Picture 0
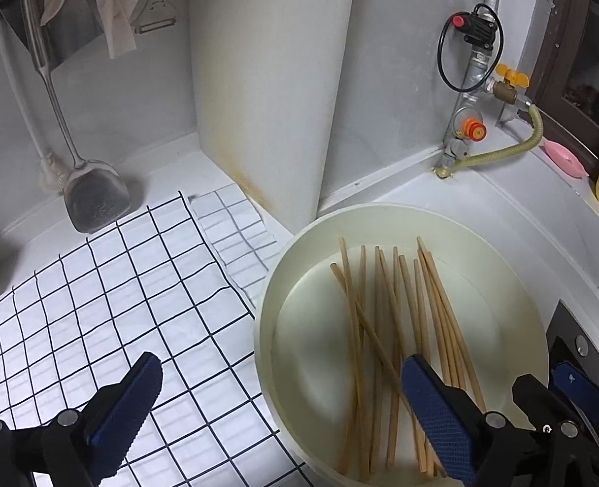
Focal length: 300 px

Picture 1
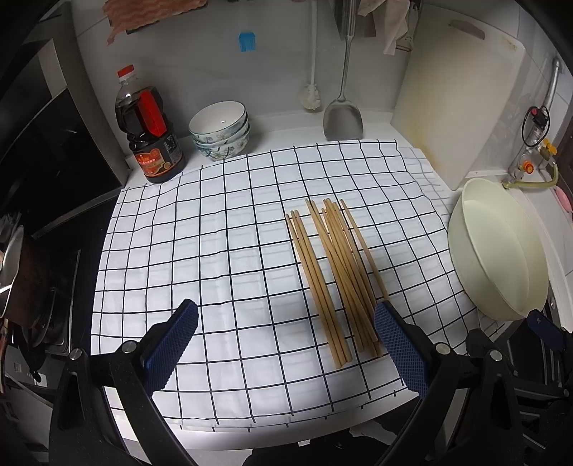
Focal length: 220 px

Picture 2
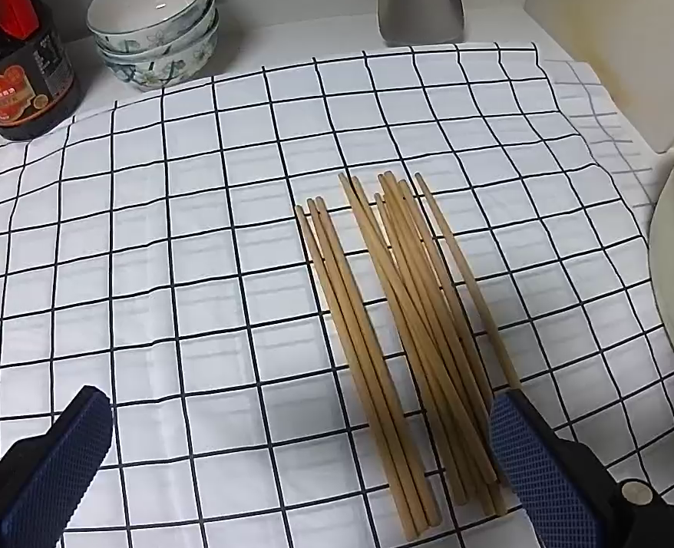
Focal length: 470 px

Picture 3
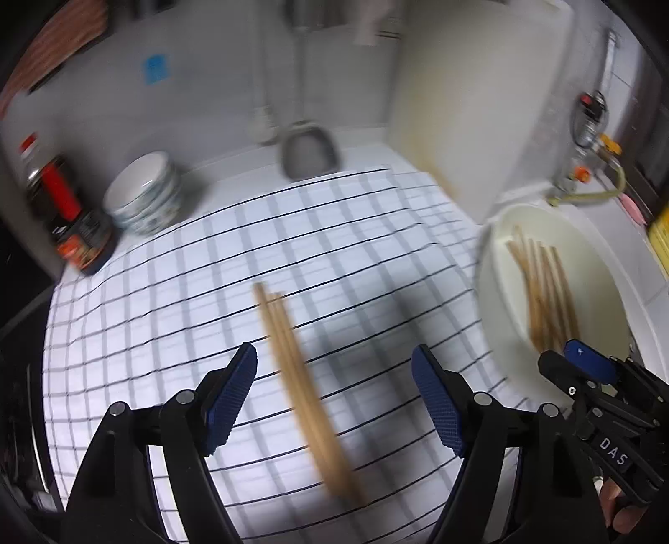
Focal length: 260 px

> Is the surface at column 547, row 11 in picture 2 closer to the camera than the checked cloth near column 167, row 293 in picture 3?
nope
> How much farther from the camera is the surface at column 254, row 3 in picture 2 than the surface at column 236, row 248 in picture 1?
12.0 cm
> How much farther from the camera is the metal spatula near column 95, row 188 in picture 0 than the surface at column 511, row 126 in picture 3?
9.4 cm
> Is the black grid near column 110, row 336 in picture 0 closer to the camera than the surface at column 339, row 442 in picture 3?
nope
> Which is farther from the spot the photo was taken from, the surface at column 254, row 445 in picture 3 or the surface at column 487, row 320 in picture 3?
the surface at column 487, row 320 in picture 3
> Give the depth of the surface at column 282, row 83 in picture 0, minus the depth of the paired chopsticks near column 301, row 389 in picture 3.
3.9 cm
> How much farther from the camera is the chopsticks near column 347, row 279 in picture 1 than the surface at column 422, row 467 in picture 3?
10.6 cm
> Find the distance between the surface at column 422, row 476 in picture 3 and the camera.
about 17.7 cm
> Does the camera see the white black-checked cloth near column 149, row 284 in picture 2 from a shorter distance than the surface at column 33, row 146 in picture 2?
yep
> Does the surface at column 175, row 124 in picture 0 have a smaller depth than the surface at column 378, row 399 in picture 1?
nope
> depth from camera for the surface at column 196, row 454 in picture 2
about 25.4 cm
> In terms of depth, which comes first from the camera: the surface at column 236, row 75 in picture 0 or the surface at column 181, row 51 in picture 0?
the surface at column 236, row 75 in picture 0
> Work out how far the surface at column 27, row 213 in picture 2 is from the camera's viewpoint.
about 32.6 cm
